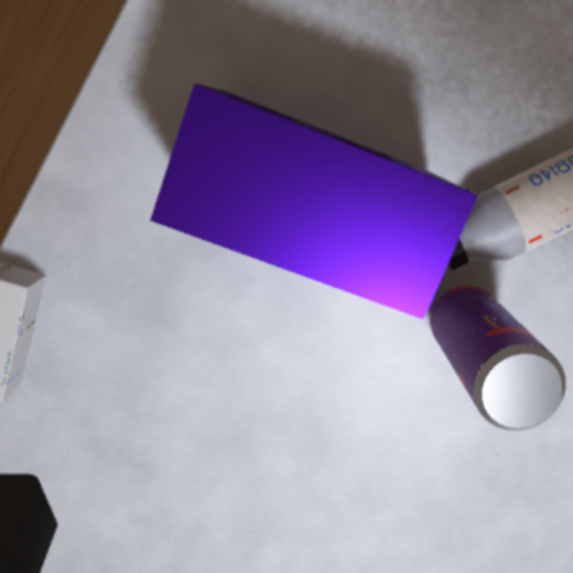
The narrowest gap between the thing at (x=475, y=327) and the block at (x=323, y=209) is 45mm.
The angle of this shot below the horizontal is 75°.
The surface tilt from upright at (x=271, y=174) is 90°.
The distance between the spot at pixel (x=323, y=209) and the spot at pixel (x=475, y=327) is 135mm.
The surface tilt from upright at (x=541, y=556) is 90°.
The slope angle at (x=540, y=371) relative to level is 0°.
